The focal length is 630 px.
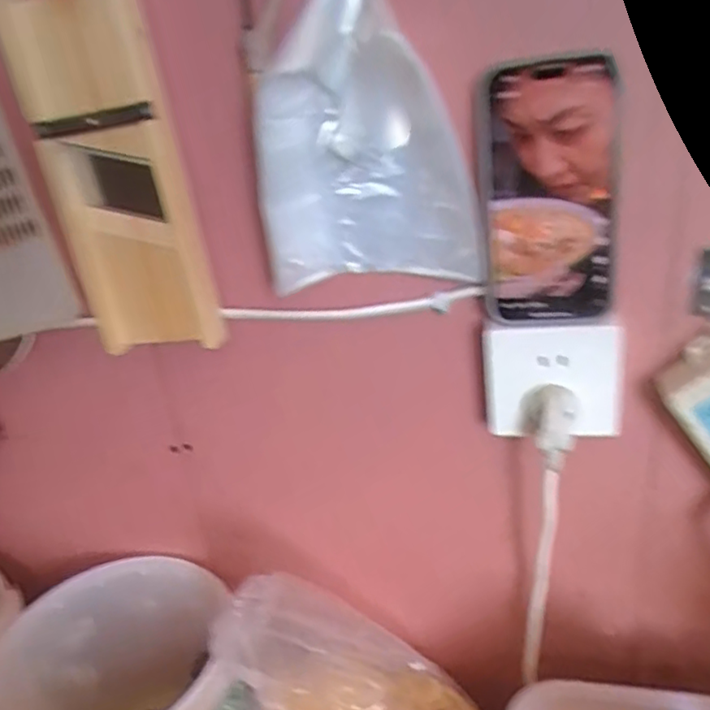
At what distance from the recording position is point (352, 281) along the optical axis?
1.531 ft

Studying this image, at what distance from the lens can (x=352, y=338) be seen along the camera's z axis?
0.47 m

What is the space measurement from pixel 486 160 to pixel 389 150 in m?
0.06

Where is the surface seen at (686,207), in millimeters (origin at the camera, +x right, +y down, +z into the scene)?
(213, -95, 404)

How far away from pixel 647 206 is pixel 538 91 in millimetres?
101

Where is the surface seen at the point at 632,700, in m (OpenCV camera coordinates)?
(0.215, 0.268, 0.486)

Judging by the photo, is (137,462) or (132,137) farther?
(137,462)

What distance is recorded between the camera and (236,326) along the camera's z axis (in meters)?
0.48

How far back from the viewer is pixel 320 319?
0.47 m

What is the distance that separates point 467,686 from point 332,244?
1.550ft

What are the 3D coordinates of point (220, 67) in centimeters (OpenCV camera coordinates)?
(-13.5, -28.9, 63.0)

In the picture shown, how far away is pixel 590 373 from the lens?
426 millimetres

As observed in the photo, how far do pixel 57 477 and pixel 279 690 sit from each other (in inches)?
13.04

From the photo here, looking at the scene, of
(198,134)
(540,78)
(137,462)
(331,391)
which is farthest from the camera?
(137,462)

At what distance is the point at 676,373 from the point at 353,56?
299mm

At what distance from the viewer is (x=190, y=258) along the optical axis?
477 millimetres

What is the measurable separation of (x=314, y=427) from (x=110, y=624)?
330 mm

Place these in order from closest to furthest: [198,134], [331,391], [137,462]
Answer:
[198,134]
[331,391]
[137,462]

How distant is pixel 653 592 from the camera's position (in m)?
0.53

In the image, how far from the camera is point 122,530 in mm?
653

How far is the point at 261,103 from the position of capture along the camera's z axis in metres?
0.35

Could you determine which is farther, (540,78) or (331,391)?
(331,391)

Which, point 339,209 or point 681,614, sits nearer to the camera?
point 339,209
